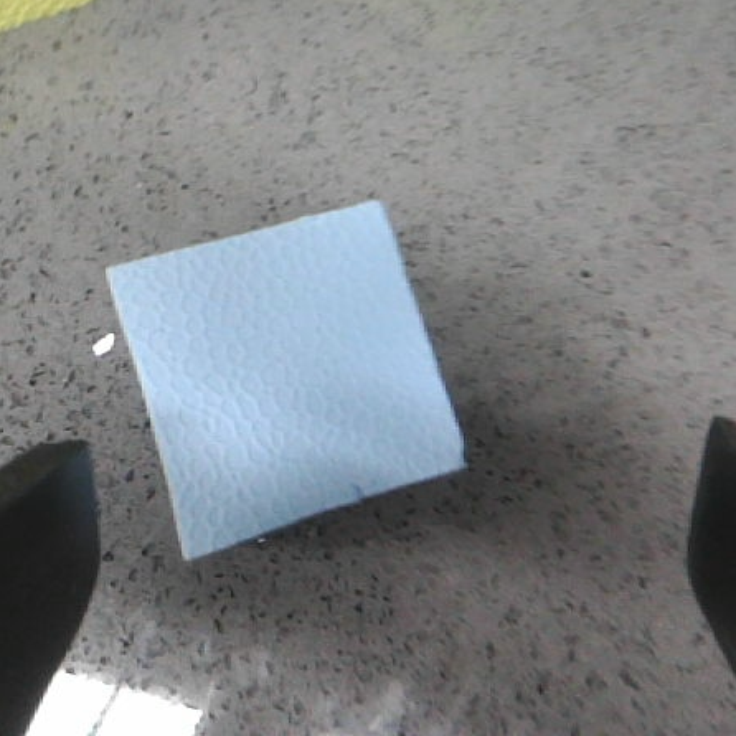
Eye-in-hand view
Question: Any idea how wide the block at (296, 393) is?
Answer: 5.7 cm or so.

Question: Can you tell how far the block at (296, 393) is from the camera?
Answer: Depth: 16.3 cm.

